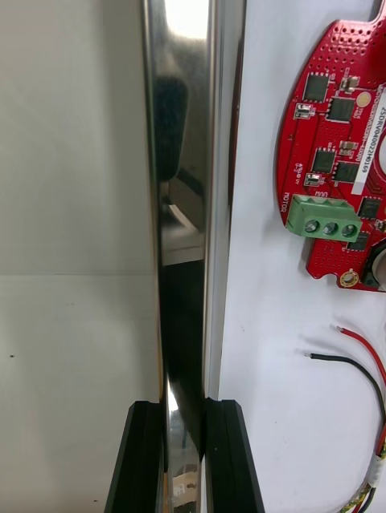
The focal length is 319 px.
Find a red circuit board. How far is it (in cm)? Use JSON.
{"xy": [337, 161], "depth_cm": 9.8}
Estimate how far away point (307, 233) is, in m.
0.103
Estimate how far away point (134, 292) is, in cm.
11.1
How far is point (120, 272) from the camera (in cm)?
10.7
